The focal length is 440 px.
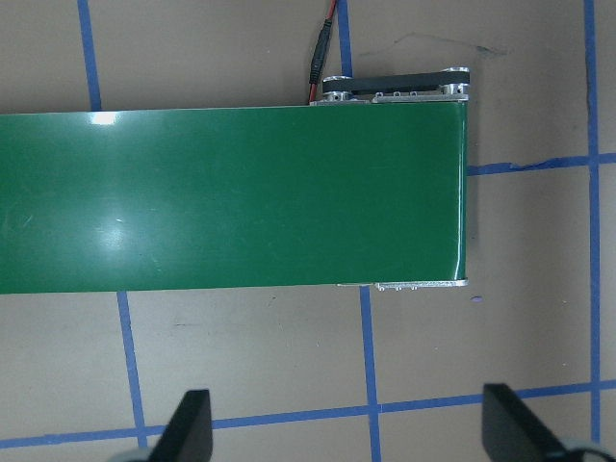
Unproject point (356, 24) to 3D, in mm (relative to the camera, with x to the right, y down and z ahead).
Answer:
(40, -190, 415)

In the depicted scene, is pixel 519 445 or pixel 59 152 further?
pixel 59 152

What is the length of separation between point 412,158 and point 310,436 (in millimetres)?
307

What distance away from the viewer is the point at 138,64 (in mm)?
415

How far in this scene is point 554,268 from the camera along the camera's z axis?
17.74 inches

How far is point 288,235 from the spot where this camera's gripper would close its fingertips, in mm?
224

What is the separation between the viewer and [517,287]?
452mm

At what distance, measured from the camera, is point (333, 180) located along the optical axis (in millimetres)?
369

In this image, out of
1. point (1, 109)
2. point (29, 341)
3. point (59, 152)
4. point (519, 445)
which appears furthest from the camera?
point (29, 341)

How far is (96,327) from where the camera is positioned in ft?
1.47

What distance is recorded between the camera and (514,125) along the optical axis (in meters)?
0.43

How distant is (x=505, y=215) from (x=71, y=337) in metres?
0.45

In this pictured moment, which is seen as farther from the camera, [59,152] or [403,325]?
[403,325]

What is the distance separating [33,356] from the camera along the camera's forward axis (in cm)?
44.8

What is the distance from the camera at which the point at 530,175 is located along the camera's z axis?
438 mm

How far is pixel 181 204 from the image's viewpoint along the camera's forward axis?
14.53 inches

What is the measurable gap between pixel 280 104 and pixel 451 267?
0.22m

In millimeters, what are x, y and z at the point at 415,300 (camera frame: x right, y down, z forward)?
(103, 74, 452)

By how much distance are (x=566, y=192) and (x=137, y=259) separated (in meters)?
0.41

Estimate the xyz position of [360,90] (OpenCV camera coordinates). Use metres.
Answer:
(0.040, -0.117, 0.379)

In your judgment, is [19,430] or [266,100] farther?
[19,430]

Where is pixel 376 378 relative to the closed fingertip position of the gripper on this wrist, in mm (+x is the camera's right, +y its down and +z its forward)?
(55, 96, 302)

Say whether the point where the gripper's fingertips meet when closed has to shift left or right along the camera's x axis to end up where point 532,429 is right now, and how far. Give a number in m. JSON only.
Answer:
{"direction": "right", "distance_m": 0.046}

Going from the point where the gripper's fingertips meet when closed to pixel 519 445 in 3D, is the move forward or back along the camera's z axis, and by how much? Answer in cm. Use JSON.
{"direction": "back", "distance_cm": 4.1}

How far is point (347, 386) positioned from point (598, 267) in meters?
0.28

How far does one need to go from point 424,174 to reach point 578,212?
190mm

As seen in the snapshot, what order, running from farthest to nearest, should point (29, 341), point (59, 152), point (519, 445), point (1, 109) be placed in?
1. point (29, 341)
2. point (1, 109)
3. point (59, 152)
4. point (519, 445)
